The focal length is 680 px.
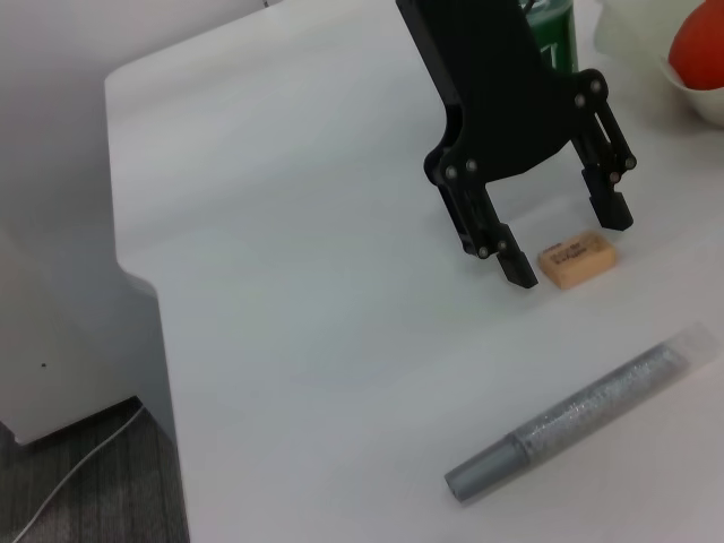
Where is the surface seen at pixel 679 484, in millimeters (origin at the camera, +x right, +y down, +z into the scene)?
(115, 78, 256)

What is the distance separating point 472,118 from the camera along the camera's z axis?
30.5 centimetres

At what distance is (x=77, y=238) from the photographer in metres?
0.895

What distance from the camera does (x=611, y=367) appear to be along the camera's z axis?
30.3 centimetres

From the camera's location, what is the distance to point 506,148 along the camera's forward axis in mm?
315

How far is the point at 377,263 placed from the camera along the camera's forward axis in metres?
0.400

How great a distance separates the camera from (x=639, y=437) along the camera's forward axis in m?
0.275

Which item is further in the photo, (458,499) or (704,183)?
(704,183)

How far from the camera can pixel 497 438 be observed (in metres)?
0.291

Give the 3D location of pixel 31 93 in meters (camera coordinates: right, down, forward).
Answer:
(-0.377, -0.201, 0.771)

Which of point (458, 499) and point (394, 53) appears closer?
point (458, 499)

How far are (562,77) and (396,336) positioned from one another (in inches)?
5.78

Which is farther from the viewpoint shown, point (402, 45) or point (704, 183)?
point (402, 45)

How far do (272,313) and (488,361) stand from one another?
132 millimetres

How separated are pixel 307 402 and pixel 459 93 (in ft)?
0.530

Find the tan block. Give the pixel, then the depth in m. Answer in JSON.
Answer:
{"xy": [577, 257], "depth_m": 0.344}

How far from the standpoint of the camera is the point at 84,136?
81.9cm

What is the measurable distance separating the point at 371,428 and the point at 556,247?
0.133 meters
